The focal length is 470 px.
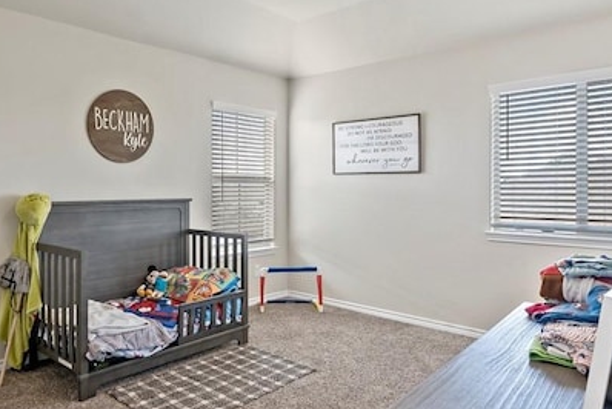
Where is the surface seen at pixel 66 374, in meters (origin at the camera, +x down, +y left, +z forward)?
(1.06, 1.50, 2.85)

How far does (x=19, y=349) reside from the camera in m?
2.81

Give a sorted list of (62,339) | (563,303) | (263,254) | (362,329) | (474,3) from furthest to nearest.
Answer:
1. (263,254)
2. (362,329)
3. (474,3)
4. (62,339)
5. (563,303)

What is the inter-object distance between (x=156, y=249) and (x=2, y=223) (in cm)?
114

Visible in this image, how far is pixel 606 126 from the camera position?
10.8 ft

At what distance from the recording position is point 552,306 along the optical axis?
1.84 meters

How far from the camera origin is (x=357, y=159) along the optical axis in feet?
14.5

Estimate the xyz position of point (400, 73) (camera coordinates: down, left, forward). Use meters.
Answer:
(-1.15, -0.81, 4.14)

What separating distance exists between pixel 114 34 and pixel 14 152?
1.16 m

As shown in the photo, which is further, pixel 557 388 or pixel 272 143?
pixel 272 143

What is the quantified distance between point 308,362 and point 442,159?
195 cm

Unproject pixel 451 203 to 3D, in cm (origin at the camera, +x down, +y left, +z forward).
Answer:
(-1, -116, 393)

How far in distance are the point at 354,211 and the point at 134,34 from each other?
8.06ft

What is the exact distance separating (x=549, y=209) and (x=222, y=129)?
2751 mm

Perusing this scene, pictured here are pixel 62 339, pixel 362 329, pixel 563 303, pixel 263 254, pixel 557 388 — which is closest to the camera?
pixel 557 388

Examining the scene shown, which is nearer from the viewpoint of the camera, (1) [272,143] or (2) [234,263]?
(2) [234,263]

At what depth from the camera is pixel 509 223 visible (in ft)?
12.1

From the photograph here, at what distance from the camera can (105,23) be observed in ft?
10.6

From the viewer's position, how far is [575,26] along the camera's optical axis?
3335 millimetres

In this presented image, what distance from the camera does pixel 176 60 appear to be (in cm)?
388

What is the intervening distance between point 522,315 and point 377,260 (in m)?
2.55

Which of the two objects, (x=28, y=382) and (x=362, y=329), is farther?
(x=362, y=329)

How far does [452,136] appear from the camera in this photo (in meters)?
3.90
